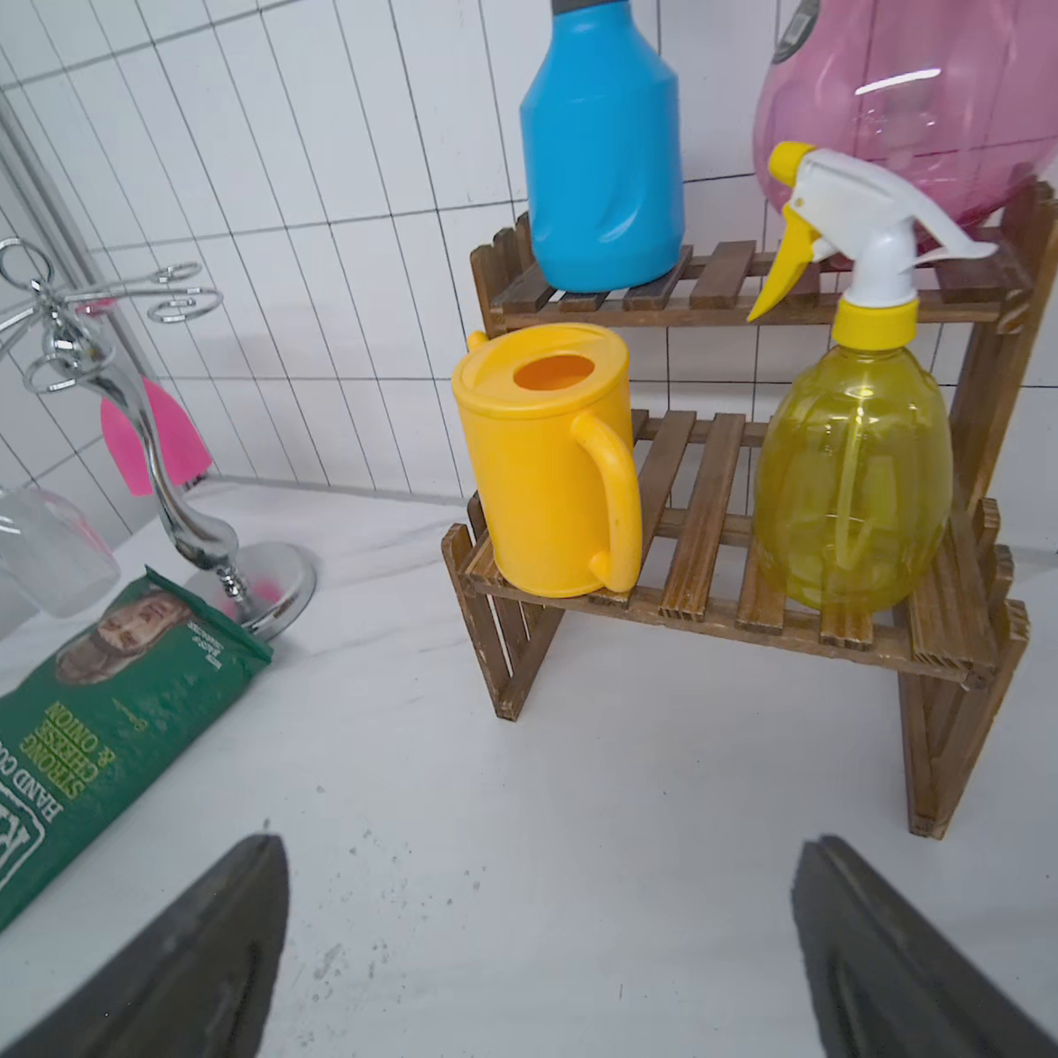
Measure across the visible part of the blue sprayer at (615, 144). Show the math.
True size ≈ 8.8 cm
Opposite edges: (524, 150), (680, 141)
Apparent size = √((680 - 524)² + (150 - 141)²) = 156 px
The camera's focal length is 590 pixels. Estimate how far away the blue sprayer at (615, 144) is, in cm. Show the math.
Distance from the camera = focal length × true size / apparent size = 590 × 8.8 / 156 = 33.3 cm
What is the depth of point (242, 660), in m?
0.528
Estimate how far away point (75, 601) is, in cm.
48.3
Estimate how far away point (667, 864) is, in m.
0.369
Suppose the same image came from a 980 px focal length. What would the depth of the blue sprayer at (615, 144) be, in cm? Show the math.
Distance from the camera = focal length × true size / apparent size = 980 × 8.8 / 156 = 55.3 cm
